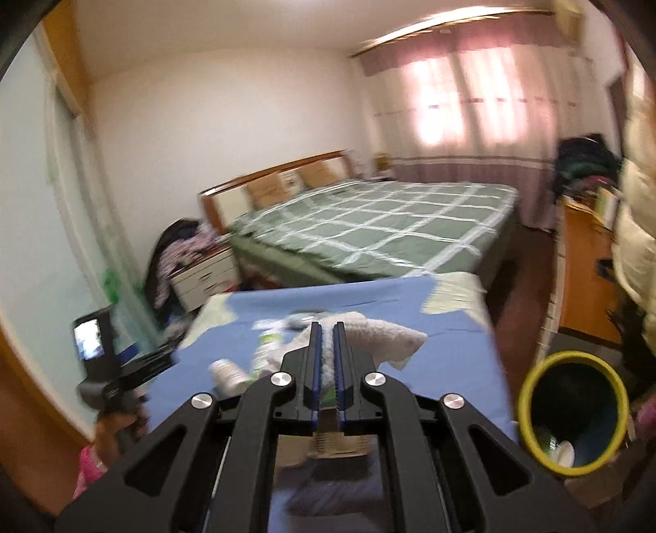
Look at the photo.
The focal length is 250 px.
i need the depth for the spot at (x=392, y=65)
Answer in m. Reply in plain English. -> The spot at (x=392, y=65) has a depth from the camera of 2.565 meters.
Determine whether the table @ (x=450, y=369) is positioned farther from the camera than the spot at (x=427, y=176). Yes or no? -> no
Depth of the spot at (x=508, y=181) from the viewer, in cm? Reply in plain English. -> From the viewpoint of this photo, the spot at (x=508, y=181) is 220.2 centimeters away.
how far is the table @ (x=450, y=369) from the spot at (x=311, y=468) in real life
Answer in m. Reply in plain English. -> distance from the spot at (x=311, y=468) to the table @ (x=450, y=369) is roughly 0.233 meters
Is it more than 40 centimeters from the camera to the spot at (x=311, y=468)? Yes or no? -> no
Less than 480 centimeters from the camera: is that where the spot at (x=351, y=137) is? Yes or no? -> yes
